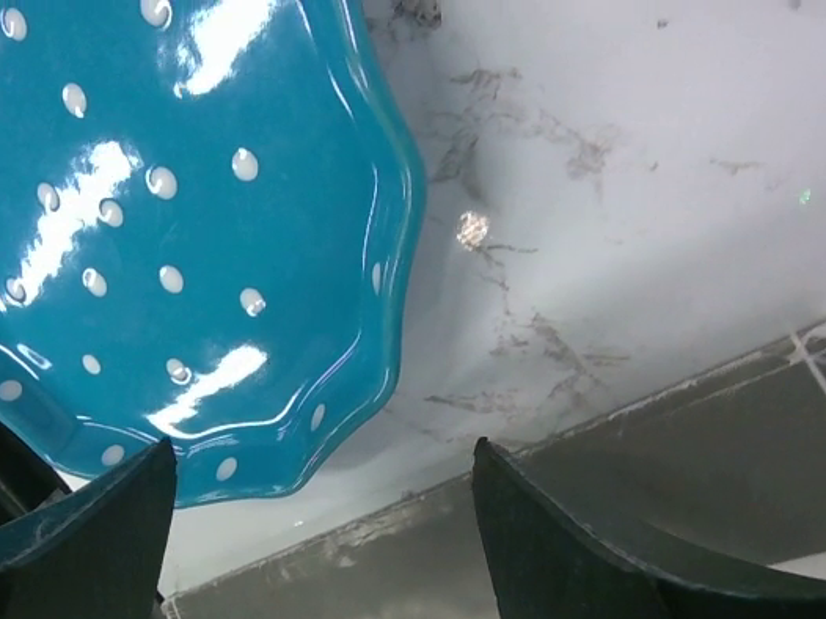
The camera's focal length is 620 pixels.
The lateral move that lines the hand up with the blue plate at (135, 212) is 5.3 cm left.
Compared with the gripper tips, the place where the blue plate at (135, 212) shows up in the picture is higher.
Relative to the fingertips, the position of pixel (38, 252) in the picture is higher.
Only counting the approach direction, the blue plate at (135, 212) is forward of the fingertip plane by 6.9 cm.
